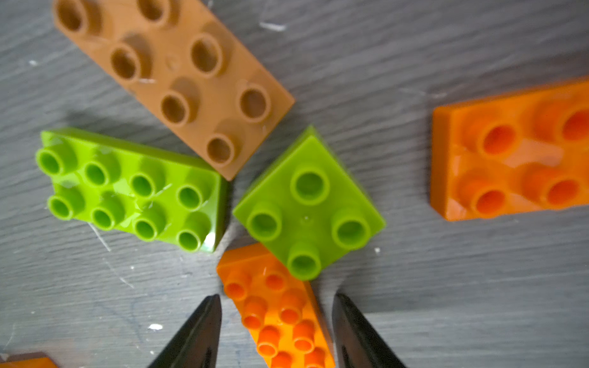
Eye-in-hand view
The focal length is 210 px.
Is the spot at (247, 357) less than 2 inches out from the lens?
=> no
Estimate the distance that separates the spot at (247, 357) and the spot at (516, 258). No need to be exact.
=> about 5 inches
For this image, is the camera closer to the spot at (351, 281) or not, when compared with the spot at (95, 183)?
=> no
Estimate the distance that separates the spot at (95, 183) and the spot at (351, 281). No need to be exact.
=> about 4 inches
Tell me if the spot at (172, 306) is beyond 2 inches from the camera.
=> yes
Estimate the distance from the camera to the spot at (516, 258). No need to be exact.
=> about 3 inches
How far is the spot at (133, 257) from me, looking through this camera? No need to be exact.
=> about 4 inches
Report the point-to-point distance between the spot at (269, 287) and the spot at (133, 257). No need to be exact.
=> about 3 inches
